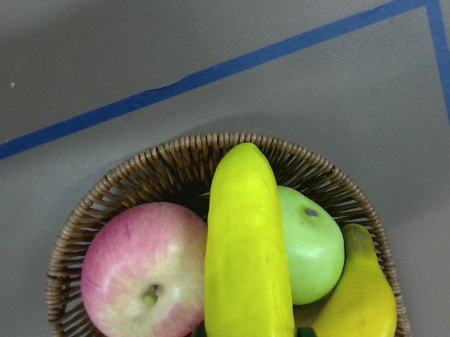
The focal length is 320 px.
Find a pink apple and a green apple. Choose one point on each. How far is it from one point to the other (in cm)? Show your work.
Pink apple: pixel (141, 267), depth ≈ 16.6 cm
Green apple: pixel (309, 239), depth ≈ 18.2 cm
Gap in the image plane ≈ 9.1 cm
Depth gap = 18.2 - 16.6 = 1.6 cm
Total distance = √(gap in the image plane² + depth gap²) = √(9.1² + 1.6²) = 9.2 cm
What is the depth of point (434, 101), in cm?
24.0
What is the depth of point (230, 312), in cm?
13.2
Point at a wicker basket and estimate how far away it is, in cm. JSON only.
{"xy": [106, 190], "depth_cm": 19.8}
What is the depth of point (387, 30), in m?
0.227
